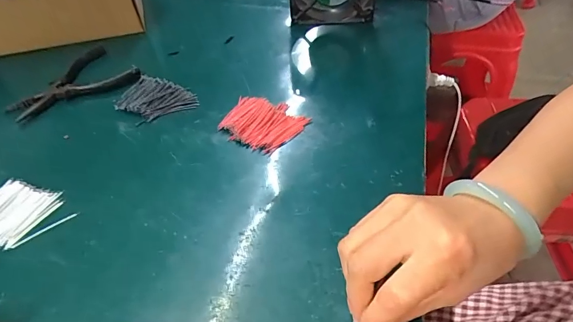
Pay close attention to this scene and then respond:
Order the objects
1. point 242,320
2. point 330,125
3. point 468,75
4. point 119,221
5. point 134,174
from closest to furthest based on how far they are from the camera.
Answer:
point 242,320
point 119,221
point 134,174
point 330,125
point 468,75

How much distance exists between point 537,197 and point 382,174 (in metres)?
0.123

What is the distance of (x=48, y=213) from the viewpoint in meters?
0.331

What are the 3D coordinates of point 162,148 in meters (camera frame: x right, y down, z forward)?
(-0.127, -0.013, 0.377)

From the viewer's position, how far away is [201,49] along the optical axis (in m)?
0.503

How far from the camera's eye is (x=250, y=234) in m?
0.308

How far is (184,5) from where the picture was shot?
575 mm

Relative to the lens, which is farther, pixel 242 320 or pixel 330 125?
pixel 330 125

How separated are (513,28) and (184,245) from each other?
1.113 metres

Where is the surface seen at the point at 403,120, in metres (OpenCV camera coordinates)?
(0.126, -0.043, 0.394)

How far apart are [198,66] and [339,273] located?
0.339m

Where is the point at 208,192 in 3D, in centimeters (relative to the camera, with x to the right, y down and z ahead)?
(-7.3, 2.9, 34.1)

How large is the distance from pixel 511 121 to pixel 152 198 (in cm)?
59.1

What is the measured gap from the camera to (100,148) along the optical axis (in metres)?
0.383

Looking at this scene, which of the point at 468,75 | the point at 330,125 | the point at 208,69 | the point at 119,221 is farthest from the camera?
the point at 468,75

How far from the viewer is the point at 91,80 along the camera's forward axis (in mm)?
478

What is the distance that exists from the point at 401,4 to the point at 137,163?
1.527 feet

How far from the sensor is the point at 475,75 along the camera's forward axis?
1395mm

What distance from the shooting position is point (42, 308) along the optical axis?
0.897ft

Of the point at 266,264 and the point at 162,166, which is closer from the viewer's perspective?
the point at 266,264

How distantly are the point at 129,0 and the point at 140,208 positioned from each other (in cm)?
31.5

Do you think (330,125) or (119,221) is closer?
(119,221)

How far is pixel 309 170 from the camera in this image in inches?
13.92
